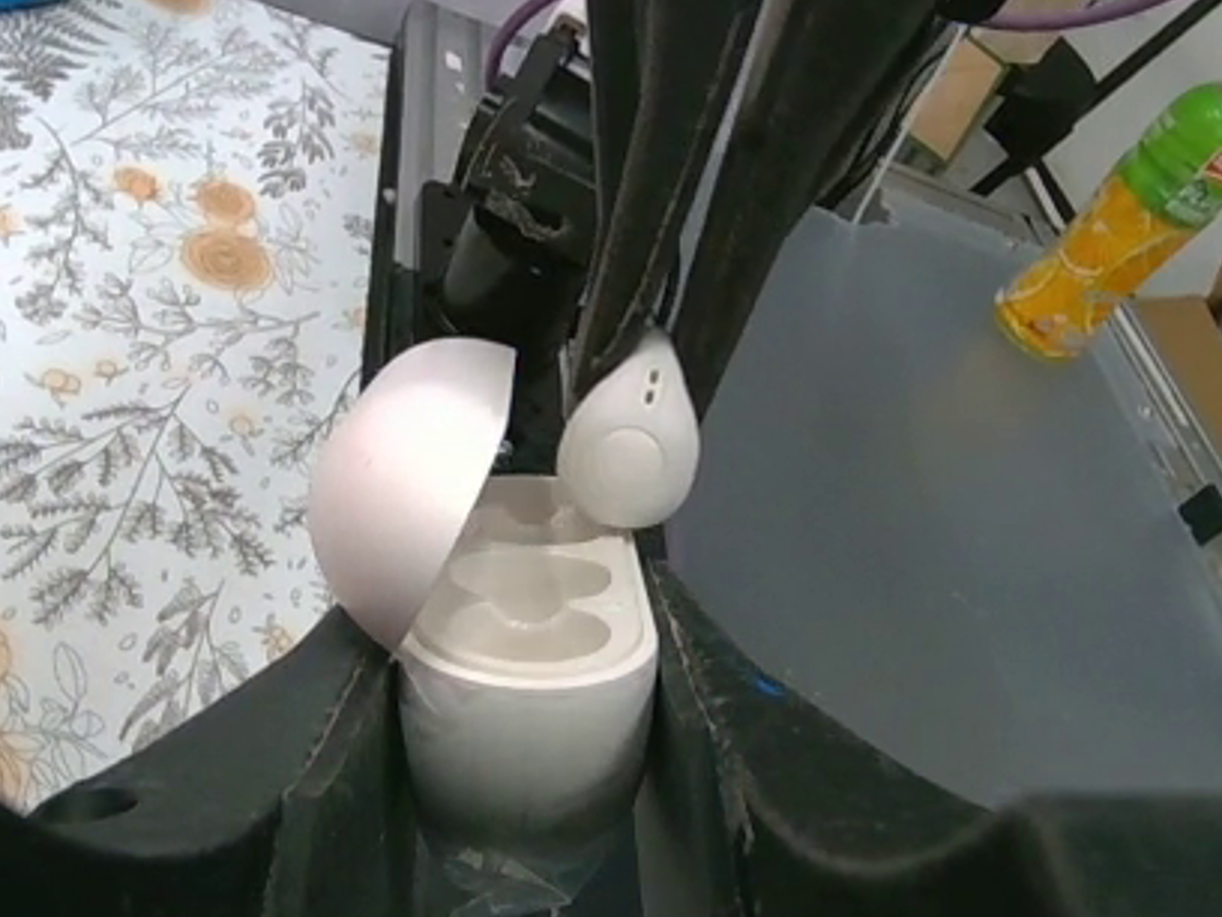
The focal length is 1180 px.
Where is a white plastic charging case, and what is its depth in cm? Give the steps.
Pixel: (507, 600)
Endpoints: (397, 360), (592, 837)
Span in the image = sqrt((592 - 397)**2 + (837 - 360)**2) = 515 px
Real span ~ 4.7 cm
Depth = focal length * real span / span in the image = 1180 * 4.7 / 515 = 10.8 cm
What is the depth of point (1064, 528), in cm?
65.0
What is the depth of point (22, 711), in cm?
34.7
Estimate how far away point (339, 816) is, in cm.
7.9
